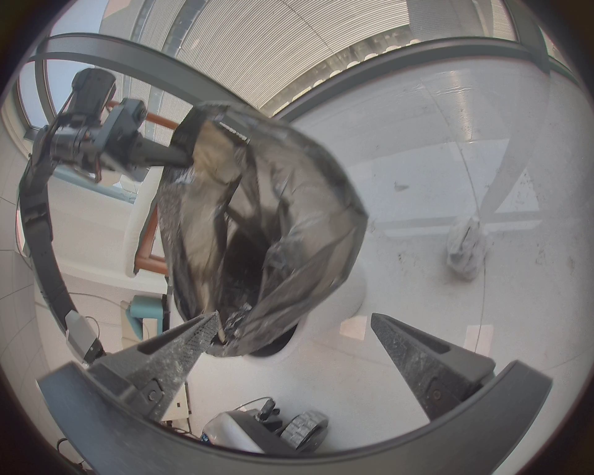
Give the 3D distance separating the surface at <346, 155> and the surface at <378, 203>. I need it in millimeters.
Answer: Around 180 mm, point to point.
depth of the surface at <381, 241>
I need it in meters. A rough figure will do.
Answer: Its depth is about 0.33 m.
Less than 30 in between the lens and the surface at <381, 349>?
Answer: Yes.
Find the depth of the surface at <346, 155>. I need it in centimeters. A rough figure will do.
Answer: That's 42 cm.
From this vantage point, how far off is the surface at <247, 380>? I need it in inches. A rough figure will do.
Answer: Looks like 19 in.
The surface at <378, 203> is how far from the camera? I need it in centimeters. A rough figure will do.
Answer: It's 35 cm away.
